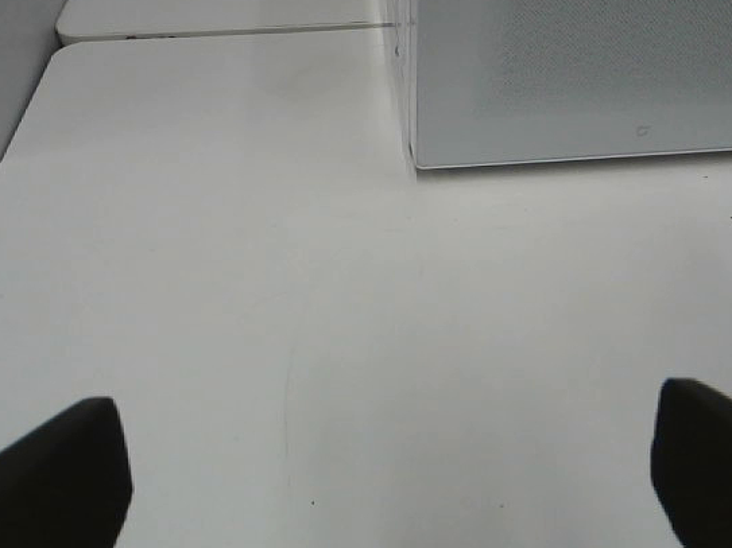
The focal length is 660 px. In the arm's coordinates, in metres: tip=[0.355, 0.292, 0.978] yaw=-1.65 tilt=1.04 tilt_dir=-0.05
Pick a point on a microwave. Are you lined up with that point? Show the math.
Microwave: at (512, 77)
Going straight down, the gripper lands: below the image
Offset right in the image ≈ 0.080 m
Offset up in the image ≈ 0.354 m
Image right, in the arm's axes = (cos(yaw), sin(yaw)) = (cos(-1.65), sin(-1.65)) = (-0.079, -0.997)
Image up, in the arm's axes = (-sin(yaw), cos(yaw)) = (0.997, -0.079)
Move = offset right × image right + offset up × image up = 0.080 × (-0.079, -0.997) + 0.354 × (0.997, -0.079) = (0.347, -0.108) m
Goal = tip + move = (0.355, 0.292) + (0.347, -0.108) = (0.702, 0.184) m
Length of the move = √(0.347² + (-0.108)²) = 0.363 m
Lined up (within 0.02 m)? 0.363 ≥ 0.02, so no
